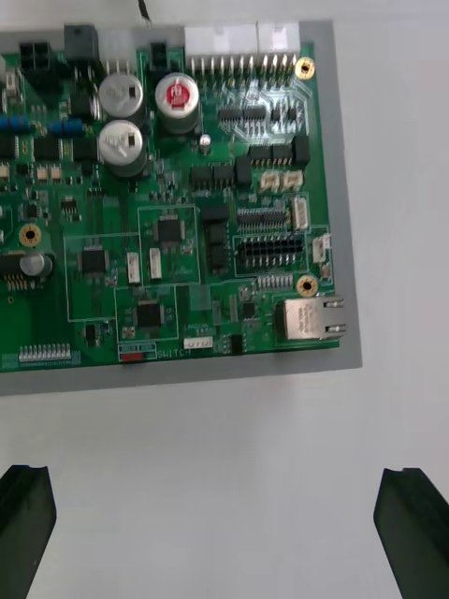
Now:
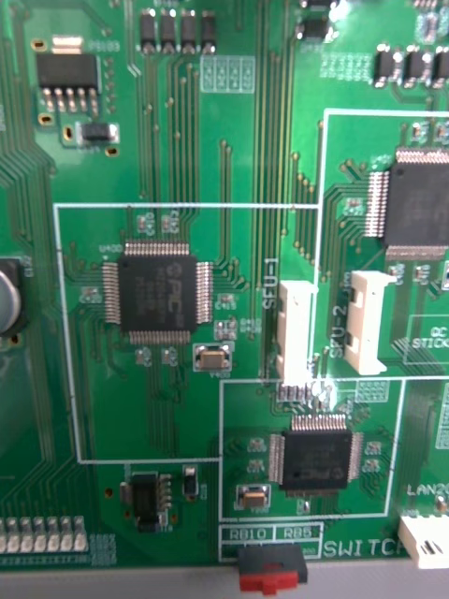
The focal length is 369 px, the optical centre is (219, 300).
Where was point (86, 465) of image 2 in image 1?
[70, 322]
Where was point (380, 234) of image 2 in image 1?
[157, 239]
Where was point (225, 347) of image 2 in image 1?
[115, 277]
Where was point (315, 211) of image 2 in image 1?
[138, 234]
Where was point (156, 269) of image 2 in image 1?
[92, 253]
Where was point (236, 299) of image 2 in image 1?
[117, 261]
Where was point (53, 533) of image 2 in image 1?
[58, 349]
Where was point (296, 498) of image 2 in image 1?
[144, 332]
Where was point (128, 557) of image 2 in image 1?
[85, 360]
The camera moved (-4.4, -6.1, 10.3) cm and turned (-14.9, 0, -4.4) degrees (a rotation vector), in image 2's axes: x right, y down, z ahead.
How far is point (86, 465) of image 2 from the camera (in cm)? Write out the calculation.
In image 1: (70, 322)
Lens distortion: small
Without the rotation = (70, 322) rotated by (14.9, 0, 4.4) degrees = (69, 213)
Disparity in y = 213 - 465 = -252 px
Pixels from centre = 213 - 300 = -87 px
Depth = (focal length × move down - pixels from centre × move ahead) / disparity = (369 × (-6.1) - (-87) × 10.3) / (-252) = (-2250.9 - (-896.1)) / (-252) = -1354.8 / (-252) = 5.4 cm
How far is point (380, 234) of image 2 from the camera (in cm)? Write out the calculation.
In image 1: (157, 239)
Lens distortion: small
Without the rotation = (157, 239) rotated by (14.9, 0, 4.4) degrees = (161, 128)
Disparity in x = 161 - 380 = -219 px
Pixels from centre = 161 - 219 = -58 px
Depth = (focal length × move right - pixels from centre × move ahead) / disparity = (369 × (-4.4) - (-58) × 10.3) / (-219) = (-1623.6 - (-597.4)) / (-219) = -1026.2 / (-219) = 4.7 cm
